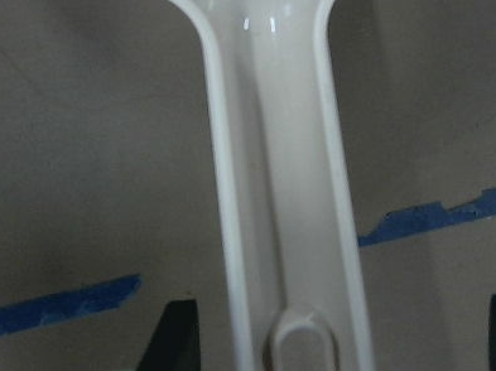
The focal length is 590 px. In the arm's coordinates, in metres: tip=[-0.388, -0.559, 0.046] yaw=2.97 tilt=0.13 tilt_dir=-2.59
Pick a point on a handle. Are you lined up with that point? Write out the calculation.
Handle: pixel (301, 328)
Spot straight below the gripper: (340, 323)
Offset right in the image ≈ -0.013 m
Offset up in the image ≈ 0.009 m
Image right, in the arm's axes = (cos(yaw), sin(yaw)) = (cos(2.97), sin(2.97)) = (-0.985, 0.171)
Image up, in the arm's axes = (-sin(yaw), cos(yaw)) = (-0.171, -0.985)
Move = offset right × image right + offset up × image up = -0.013 × (-0.985, 0.171) + 0.009 × (-0.171, -0.985) = (0.011, -0.011) m
New position = tip + move = (-0.388, -0.559) + (0.011, -0.011) = (-0.377, -0.570) m
Length of the move = √(0.011² + (-0.011)²) = 0.016 m
Lined up (within 0.02 m)? 0.016 < 0.02, so yes
